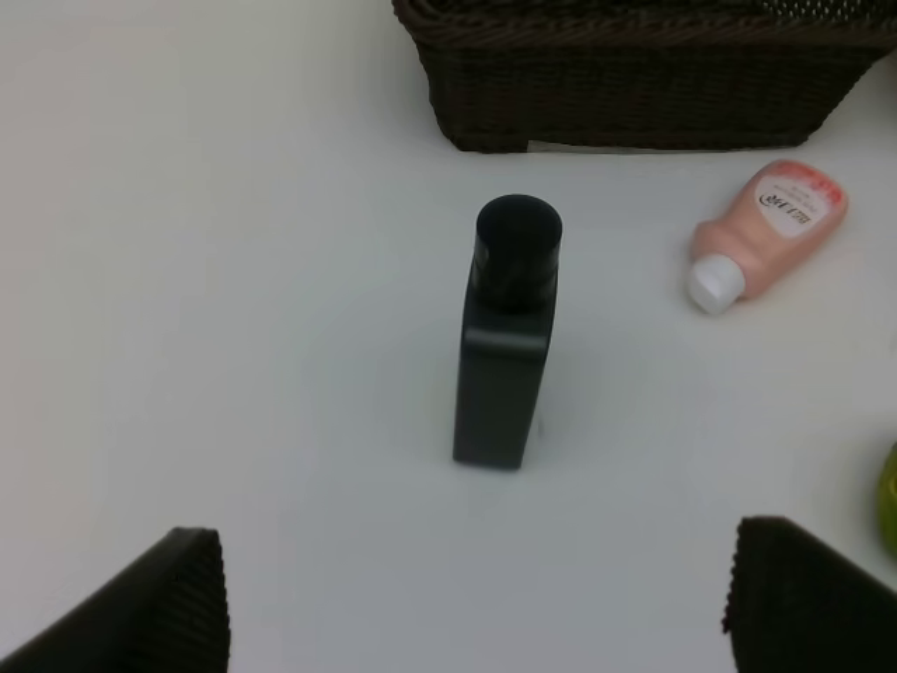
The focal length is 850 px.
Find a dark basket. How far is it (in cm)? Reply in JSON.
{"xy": [631, 98], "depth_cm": 49.4}
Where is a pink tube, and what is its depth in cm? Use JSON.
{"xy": [770, 226], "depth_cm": 46.4}
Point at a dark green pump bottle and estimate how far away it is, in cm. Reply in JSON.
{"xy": [505, 365], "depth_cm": 32.2}
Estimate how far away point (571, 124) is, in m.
0.512
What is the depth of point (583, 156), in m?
0.536
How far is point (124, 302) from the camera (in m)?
0.450
